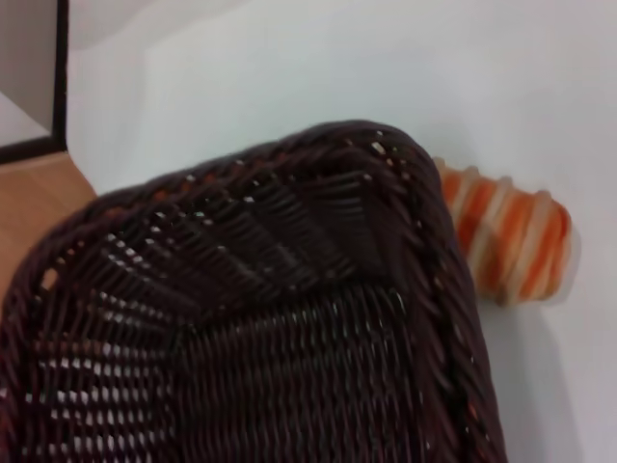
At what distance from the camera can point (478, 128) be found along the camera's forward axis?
369 millimetres

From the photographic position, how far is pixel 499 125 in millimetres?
365

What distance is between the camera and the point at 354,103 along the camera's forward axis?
40.4 centimetres

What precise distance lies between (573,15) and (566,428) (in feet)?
0.807

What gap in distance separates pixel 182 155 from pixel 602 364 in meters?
0.313

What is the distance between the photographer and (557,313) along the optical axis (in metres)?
0.328

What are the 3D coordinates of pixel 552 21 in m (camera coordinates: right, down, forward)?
(0.149, -0.132, 0.370)

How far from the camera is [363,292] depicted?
0.379 m

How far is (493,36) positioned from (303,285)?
20.4cm

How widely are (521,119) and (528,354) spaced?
142mm

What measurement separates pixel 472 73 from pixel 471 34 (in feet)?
0.093

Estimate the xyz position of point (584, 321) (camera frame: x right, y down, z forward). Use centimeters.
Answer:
(14.7, 4.9, 32.2)

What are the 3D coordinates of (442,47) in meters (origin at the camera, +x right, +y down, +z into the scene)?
(0.084, -0.123, 0.391)

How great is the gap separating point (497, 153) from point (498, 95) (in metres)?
0.039

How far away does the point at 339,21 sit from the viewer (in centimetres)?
42.4

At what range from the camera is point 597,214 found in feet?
1.091

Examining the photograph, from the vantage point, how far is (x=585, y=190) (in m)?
0.338

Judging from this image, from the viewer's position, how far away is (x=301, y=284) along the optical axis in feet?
1.283
